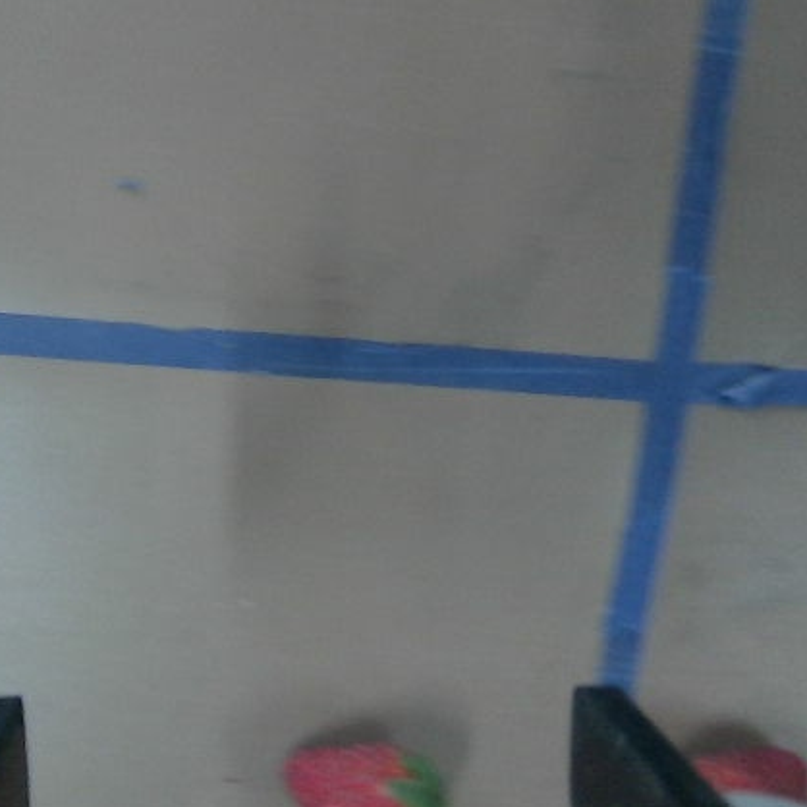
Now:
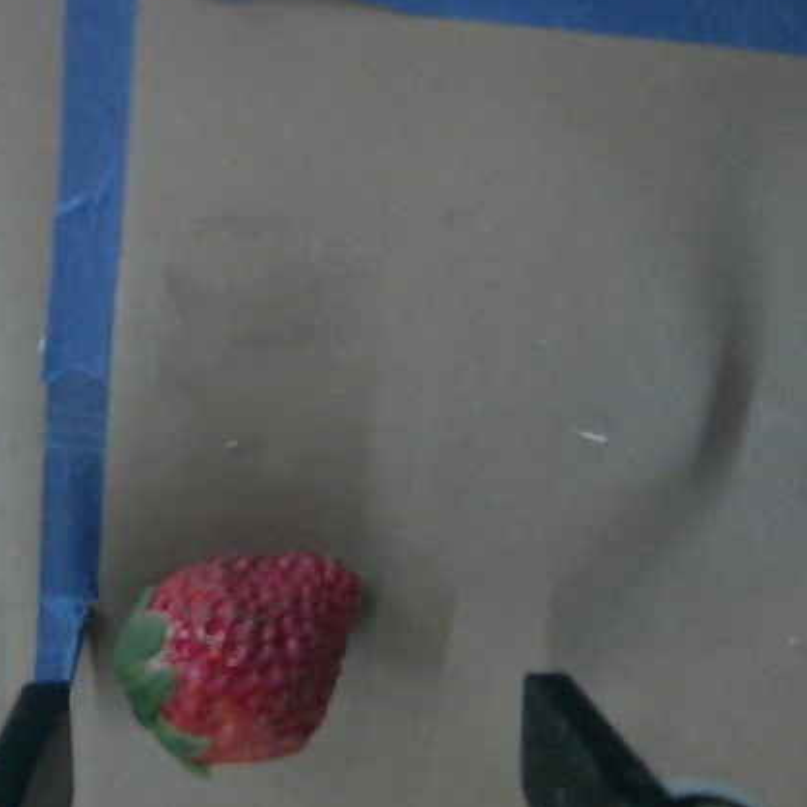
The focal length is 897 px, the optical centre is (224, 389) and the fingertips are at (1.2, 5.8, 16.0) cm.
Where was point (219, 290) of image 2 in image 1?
[723, 577]
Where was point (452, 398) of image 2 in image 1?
out of view
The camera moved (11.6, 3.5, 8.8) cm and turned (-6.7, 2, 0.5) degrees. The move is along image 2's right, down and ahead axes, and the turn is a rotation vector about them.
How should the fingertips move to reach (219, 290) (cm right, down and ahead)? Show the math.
In image 1: (723, 577)
Lens distortion: small
Without the rotation = (723, 577) rotated by (6.7, -2, -0.5) degrees = (676, 463)
Disparity in x = 676 - 219 = 457 px
Pixels from centre = 676 - 224 = 452 px
Depth = (focal length * move right - pixels from centre * move ahead) / disparity = (897 * 11.6 - 452 * 8.8) / 457 = (10405.2 - 3977.6) / 457 = 6427.6 / 457 = 14.1 cm
Right of the camera = (x - centre x) * depth / focal length = (219 - 224) * 14.1 / 897 = -0.1 cm
Down from the camera = (y - centre y) * depth / focal length = (290 - 389) * 14.1 / 897 = -1.6 cm
Offset = (right, down, depth) - fingertips = (-0.1, -1.6, 14.1) - (1.2, 5.8, 16.0) = (-1.3, -7.4, -1.9) cm
Is that point where the fingertips would close? no
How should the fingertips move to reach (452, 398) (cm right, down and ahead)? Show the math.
In image 1: out of view, so can't triangulate
Estimated depth ~ 14.7 cm
Right of the camera = (x - centre x) * depth / focal length = (452 - 224) * 14.7 / 897 = 3.7 cm
Down from the camera = (y - centre y) * depth / focal length = (398 - 389) * 14.7 / 897 = 0.1 cm
Offset = (right, down, depth) - fingertips = (3.7, 0.1, 14.7) - (1.2, 5.8, 16.0) = (2.5, -5.7, -1.3) cm
Is that point where the fingertips would close? no
